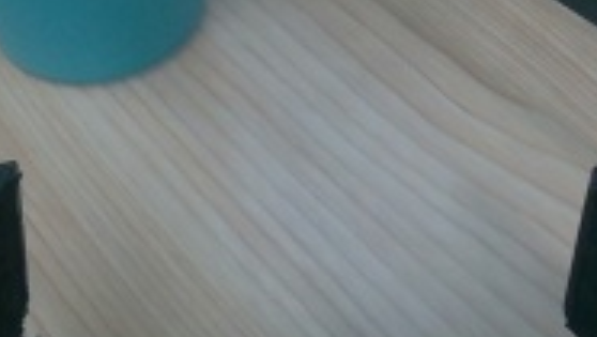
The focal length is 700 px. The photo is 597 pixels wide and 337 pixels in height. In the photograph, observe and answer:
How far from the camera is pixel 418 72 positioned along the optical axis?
180mm

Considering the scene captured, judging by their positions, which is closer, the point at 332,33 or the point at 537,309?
the point at 537,309

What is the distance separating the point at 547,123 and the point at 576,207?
0.023 m

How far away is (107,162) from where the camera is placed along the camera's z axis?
0.161m

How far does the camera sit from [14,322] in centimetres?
8.3

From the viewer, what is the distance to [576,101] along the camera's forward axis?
0.175m

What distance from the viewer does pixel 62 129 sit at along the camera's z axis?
0.166m

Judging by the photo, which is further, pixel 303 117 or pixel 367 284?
pixel 303 117

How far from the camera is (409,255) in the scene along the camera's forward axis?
15.0 cm

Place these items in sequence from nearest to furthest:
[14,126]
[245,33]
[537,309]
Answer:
1. [537,309]
2. [14,126]
3. [245,33]

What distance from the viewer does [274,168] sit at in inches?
6.36

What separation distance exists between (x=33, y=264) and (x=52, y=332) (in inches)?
0.66

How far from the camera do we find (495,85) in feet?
0.581

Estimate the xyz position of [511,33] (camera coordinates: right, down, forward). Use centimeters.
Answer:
(5.5, -3.5, 18.8)

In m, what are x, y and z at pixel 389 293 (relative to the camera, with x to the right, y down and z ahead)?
(0.018, 0.025, 0.144)

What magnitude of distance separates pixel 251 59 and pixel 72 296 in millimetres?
77

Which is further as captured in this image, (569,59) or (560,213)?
(569,59)

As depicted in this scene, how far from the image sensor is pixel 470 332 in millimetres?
140

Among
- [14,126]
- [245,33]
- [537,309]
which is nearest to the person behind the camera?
[537,309]

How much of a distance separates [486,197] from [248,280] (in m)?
0.056

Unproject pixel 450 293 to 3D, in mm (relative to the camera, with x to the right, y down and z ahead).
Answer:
(30, 25, 145)
